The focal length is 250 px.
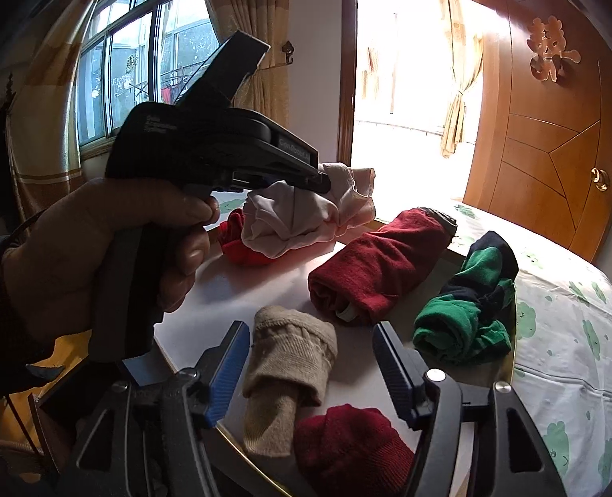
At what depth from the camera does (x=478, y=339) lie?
11.8 cm

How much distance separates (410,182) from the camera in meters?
2.328

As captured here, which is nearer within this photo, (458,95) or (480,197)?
(480,197)

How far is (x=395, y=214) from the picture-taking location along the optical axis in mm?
353

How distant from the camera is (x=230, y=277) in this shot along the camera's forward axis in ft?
0.737

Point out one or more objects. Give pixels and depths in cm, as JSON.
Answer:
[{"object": "pink underwear", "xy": [302, 218], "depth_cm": 18.4}, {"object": "green-and-black roll", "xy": [467, 314], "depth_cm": 12.3}, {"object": "beige rolled garment", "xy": [290, 366], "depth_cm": 10.3}, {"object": "drawer floor", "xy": [243, 294], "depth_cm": 20.6}, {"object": "dark red roll", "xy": [379, 266], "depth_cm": 16.8}]

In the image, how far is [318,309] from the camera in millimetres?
191

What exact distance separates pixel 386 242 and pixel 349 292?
0.171 feet

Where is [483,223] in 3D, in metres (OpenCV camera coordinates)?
(0.318, -0.051, 0.361)

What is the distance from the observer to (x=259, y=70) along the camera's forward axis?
91.3 cm

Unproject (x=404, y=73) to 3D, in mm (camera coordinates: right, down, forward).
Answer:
(914, -1661, 1759)

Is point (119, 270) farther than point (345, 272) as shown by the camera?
No

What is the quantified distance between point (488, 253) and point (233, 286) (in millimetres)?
219

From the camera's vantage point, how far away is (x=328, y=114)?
1080 mm

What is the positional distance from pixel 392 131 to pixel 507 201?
157.9 centimetres

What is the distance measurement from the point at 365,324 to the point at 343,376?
0.047 m

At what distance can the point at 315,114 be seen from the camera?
3.569 feet

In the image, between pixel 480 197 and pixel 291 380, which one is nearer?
pixel 291 380
